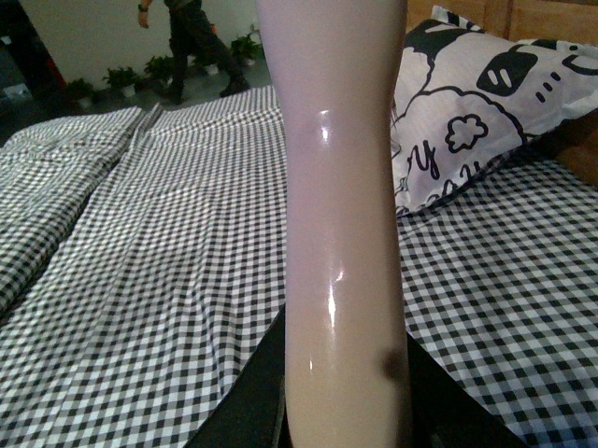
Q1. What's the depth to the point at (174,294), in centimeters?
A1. 62.5 centimeters or so.

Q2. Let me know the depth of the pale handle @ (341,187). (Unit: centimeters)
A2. About 7.7 centimeters.

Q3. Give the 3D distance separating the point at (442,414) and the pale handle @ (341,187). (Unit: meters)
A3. ~0.050 meters

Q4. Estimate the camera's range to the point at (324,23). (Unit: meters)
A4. About 0.084 meters from the camera.

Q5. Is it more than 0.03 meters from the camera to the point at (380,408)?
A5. yep

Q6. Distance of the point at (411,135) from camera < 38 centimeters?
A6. nope

